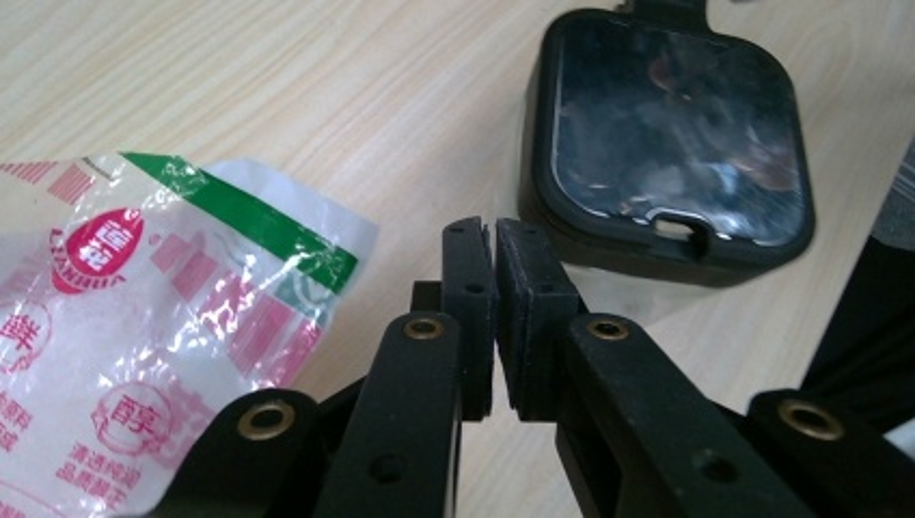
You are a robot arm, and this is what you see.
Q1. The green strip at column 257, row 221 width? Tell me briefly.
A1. The green strip at column 257, row 221 is roughly 0.010 m across.

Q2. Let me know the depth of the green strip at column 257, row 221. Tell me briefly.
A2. The distance from the camera to the green strip at column 257, row 221 is 0.139 m.

